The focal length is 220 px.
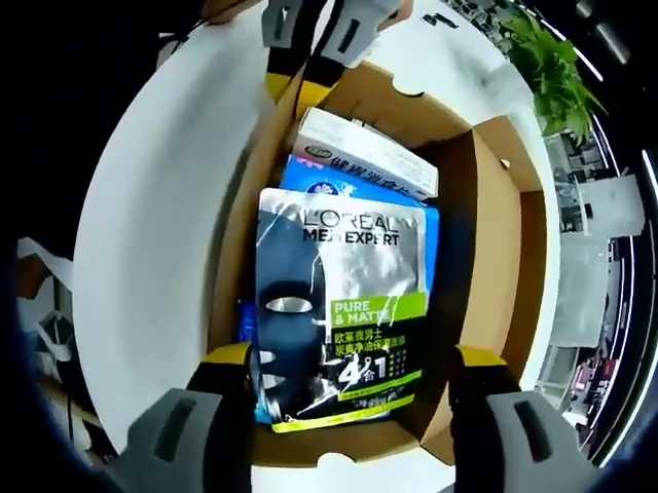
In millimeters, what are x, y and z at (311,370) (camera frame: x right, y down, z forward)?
(-21, 75, 120)

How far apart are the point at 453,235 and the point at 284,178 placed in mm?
139

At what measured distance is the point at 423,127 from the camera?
183 millimetres

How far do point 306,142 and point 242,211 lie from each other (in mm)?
73

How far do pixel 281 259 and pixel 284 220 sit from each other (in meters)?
0.023

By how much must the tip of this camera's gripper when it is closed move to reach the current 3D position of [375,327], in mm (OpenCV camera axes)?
(10, -4, 12)

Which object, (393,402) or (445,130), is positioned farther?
(445,130)

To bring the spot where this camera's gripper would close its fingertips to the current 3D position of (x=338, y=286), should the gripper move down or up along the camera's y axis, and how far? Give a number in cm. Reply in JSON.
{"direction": "up", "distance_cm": 3.4}

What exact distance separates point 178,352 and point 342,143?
0.729ft

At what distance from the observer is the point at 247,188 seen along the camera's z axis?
0.102m

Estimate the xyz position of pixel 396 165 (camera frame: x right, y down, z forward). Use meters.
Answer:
(0.041, -0.067, 0.159)

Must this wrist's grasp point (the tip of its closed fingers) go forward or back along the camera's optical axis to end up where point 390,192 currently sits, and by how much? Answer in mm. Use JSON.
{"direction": "forward", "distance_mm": 38}

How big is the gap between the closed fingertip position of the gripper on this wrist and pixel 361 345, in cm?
1.0

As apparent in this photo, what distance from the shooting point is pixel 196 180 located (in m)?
0.155

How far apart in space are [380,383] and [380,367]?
1.5cm

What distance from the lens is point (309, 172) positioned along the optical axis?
0.141 metres

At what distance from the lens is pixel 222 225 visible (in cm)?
16.2

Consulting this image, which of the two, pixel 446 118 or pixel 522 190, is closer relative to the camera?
pixel 446 118

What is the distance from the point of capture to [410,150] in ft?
0.728

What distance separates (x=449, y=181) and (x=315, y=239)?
5.55 inches

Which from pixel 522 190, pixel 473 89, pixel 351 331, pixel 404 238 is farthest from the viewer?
pixel 473 89

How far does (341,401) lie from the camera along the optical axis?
0.125m

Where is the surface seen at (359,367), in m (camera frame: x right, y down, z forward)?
(0.010, 0.079, 0.132)

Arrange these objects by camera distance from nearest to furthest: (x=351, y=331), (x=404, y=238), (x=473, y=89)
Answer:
(x=351, y=331)
(x=404, y=238)
(x=473, y=89)

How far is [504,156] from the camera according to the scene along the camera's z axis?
185 mm

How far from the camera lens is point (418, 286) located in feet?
0.520
